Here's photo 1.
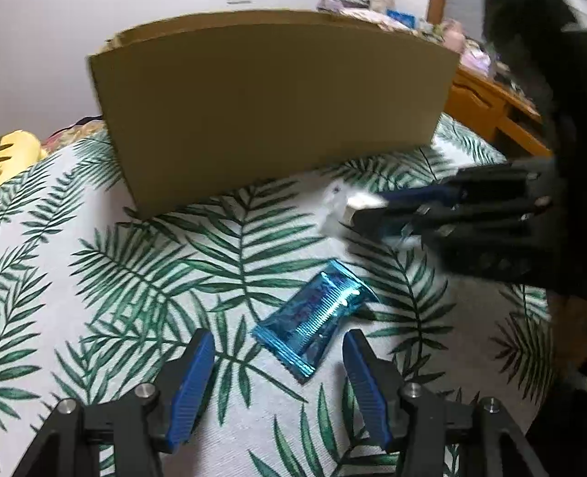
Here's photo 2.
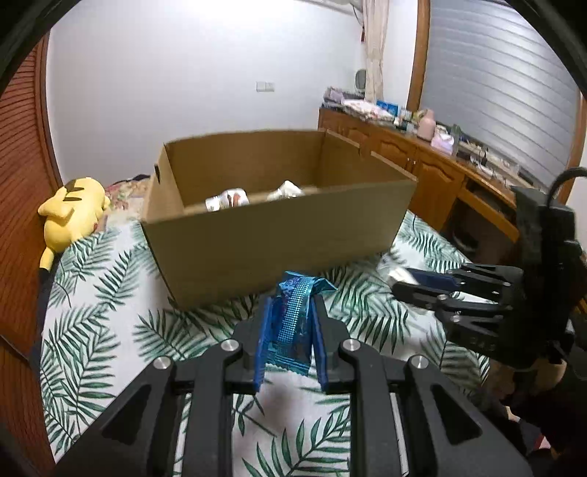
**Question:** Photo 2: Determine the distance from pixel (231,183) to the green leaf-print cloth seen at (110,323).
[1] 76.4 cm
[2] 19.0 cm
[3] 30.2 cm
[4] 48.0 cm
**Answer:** 3

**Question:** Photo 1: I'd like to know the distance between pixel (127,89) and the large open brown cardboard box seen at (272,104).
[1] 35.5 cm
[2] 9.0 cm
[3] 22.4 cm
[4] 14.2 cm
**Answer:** 2

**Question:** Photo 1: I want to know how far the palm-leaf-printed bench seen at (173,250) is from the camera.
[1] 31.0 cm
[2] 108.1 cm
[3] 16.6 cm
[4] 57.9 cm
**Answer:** 3

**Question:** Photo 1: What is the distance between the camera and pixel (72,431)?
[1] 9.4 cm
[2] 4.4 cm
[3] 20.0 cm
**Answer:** 2

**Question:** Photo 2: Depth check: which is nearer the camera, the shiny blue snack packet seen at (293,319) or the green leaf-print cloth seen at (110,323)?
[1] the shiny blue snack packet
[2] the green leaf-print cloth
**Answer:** 1

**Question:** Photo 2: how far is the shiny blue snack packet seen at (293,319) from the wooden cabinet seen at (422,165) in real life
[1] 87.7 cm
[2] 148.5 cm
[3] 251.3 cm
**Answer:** 2

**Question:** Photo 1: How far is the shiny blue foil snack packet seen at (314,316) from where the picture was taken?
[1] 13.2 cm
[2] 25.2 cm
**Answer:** 1

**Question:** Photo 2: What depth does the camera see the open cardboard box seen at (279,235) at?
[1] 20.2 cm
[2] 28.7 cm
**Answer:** 1

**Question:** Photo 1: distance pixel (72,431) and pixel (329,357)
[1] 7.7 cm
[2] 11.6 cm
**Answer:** 2

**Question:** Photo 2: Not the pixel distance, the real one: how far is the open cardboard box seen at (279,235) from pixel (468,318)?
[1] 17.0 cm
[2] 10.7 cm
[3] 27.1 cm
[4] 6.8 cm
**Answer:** 1

